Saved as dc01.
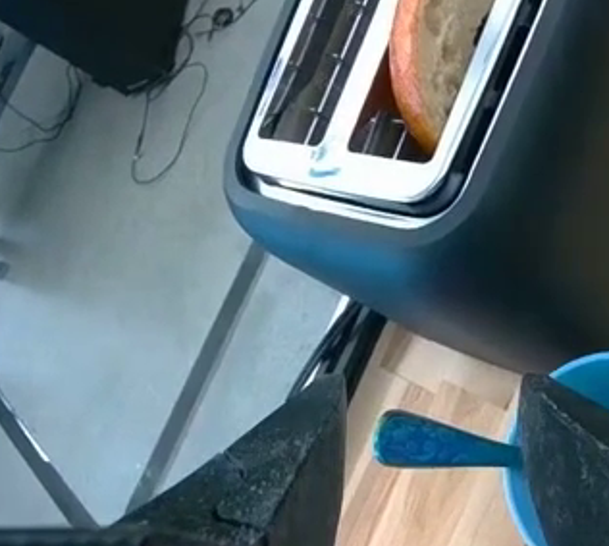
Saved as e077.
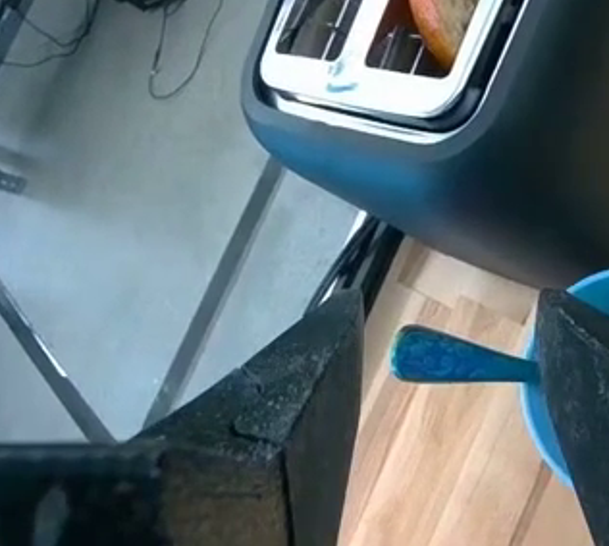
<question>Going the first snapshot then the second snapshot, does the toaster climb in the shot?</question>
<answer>yes</answer>
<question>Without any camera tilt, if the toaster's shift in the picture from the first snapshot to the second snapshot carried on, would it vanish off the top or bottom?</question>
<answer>top</answer>
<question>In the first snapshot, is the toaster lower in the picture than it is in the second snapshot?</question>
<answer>yes</answer>
